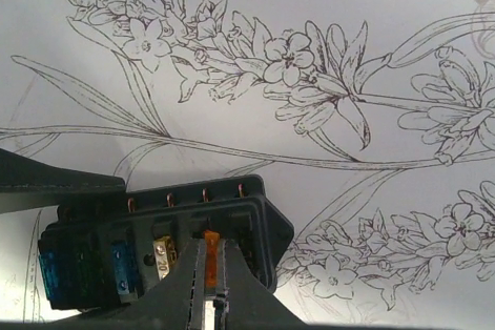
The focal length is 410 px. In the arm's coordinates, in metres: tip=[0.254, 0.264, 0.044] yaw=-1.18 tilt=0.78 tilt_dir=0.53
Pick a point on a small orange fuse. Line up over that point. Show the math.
Small orange fuse: at (211, 236)
Where the gripper would land: (216, 230)
Offset right in the picture ≈ 0.004 m
Offset up in the picture ≈ 0.005 m
Picture right, in the arm's axes = (cos(yaw), sin(yaw)) = (cos(-1.18), sin(-1.18)) = (0.381, -0.925)
Picture up, in the arm's axes = (-sin(yaw), cos(yaw)) = (0.925, 0.381)
Move = offset right · picture right + offset up · picture up = 0.004 · (0.381, -0.925) + 0.005 · (0.925, 0.381) = (0.006, -0.002) m
Target = tip + move = (0.254, 0.264) + (0.006, -0.002) = (0.260, 0.262) m
Distance to move = √(0.006² + (-0.002)²) = 0.006 m
Lined up to begin with (within 0.02 m)? 0.006 < 0.02, so yes
